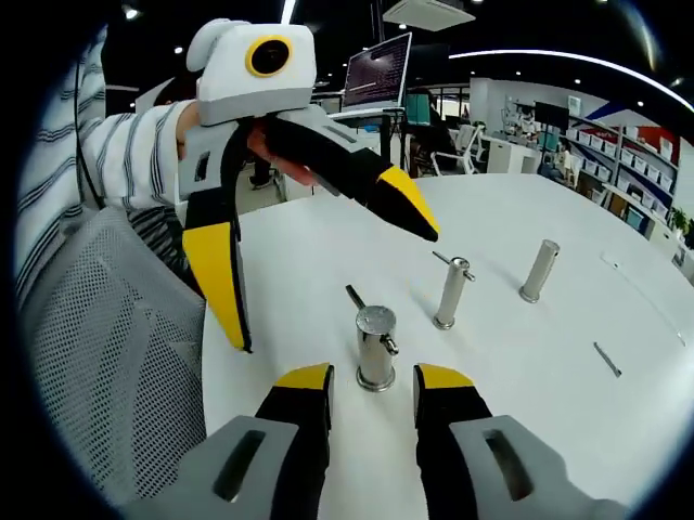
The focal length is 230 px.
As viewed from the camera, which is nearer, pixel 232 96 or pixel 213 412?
pixel 232 96

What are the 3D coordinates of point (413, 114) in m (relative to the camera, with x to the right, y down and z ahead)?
(0.381, -1.137, 1.441)

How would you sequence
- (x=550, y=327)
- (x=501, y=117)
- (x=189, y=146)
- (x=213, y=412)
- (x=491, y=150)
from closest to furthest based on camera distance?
(x=189, y=146), (x=213, y=412), (x=550, y=327), (x=491, y=150), (x=501, y=117)

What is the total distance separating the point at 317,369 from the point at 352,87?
822 mm

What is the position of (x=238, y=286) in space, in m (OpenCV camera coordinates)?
(-0.049, 0.009, 0.081)

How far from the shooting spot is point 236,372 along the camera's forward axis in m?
0.143

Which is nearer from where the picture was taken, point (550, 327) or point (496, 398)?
point (496, 398)

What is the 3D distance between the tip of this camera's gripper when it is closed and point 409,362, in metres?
0.040

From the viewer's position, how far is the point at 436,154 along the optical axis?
1.812 m

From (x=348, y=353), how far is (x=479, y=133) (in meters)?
3.653

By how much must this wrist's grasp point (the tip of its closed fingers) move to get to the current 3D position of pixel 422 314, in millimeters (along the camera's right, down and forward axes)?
(46, -19, 63)

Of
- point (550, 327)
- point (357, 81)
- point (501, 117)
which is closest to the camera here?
point (550, 327)

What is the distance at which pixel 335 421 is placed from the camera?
117 mm

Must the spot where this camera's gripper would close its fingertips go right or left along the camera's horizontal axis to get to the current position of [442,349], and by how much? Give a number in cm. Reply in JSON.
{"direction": "right", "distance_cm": 5.6}

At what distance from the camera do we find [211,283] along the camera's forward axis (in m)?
0.077

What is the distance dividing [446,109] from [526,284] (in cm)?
624.5

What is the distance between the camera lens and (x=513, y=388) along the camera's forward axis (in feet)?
0.397

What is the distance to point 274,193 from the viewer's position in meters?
2.800

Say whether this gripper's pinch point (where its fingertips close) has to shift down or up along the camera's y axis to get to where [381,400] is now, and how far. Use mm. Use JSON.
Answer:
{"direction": "down", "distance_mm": 26}

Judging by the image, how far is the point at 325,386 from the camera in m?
0.087

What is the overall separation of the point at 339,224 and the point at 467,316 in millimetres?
218

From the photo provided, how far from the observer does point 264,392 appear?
0.131 meters

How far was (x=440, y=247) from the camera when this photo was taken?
27.2cm

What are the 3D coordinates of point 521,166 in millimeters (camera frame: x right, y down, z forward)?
(2359, -1468, 2608)

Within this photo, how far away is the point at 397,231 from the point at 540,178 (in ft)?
2.780

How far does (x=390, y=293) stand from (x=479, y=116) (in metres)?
6.168

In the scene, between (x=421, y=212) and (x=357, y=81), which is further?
(x=357, y=81)
